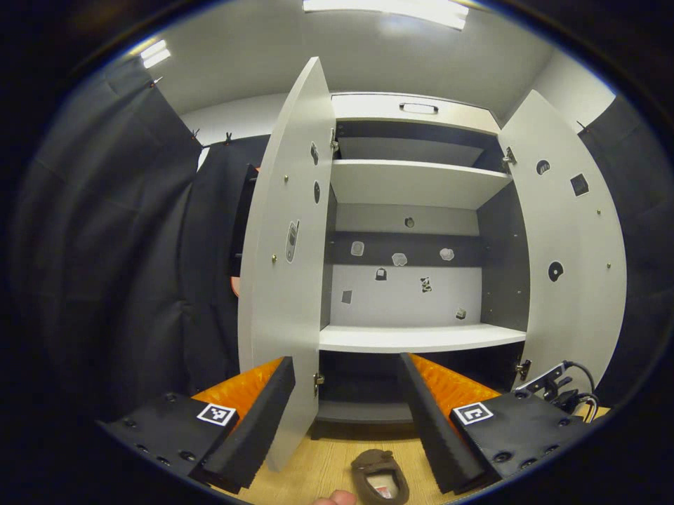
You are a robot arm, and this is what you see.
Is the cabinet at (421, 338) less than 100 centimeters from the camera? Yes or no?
Yes
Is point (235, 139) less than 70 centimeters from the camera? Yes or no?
No
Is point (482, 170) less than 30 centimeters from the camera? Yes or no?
No
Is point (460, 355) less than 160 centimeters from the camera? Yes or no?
Yes
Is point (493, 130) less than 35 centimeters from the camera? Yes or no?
No
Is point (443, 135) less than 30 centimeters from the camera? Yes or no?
No
